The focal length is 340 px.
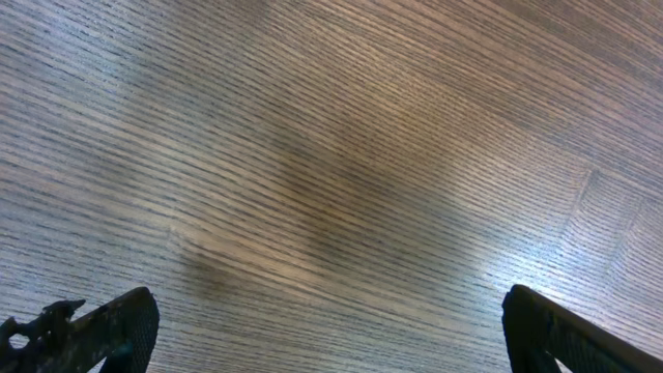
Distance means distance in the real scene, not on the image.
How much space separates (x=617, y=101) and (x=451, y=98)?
0.090 metres

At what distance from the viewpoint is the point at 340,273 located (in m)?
0.138

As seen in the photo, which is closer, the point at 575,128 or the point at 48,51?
the point at 48,51

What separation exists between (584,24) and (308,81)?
0.428 ft

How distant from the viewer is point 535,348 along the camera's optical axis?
0.080 m

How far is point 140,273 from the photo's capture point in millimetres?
121

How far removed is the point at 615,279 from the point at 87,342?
22.2 centimetres

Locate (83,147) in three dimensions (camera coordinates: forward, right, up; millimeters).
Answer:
(113, -84, 14)

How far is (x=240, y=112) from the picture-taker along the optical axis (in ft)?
0.402

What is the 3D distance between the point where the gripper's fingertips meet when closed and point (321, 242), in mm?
41

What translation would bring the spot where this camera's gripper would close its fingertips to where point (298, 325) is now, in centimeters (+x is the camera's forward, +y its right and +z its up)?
(4.1, -1.3, -2.2)

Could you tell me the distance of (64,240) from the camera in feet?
0.375

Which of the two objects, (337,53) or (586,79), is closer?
(337,53)

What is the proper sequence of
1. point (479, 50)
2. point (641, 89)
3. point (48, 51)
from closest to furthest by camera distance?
point (48, 51), point (479, 50), point (641, 89)

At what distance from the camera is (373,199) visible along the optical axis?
0.451 feet

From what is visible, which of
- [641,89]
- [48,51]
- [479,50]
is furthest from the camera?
[641,89]

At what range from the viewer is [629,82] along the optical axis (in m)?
0.160

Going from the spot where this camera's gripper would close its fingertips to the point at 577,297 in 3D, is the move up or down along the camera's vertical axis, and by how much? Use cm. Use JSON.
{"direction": "down", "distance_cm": 2.1}

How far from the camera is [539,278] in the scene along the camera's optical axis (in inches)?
6.31

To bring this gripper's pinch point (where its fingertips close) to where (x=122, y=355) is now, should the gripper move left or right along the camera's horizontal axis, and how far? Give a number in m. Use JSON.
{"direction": "left", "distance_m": 0.050}

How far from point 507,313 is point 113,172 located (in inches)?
5.21

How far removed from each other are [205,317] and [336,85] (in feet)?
0.334

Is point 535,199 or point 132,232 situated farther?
point 535,199

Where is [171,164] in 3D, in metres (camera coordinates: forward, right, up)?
(0.119, -0.057, 0.009)

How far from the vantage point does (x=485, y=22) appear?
14.0 cm

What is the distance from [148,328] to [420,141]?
0.114m

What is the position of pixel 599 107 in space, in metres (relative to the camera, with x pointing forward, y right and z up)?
(0.158, 0.127, 0.038)
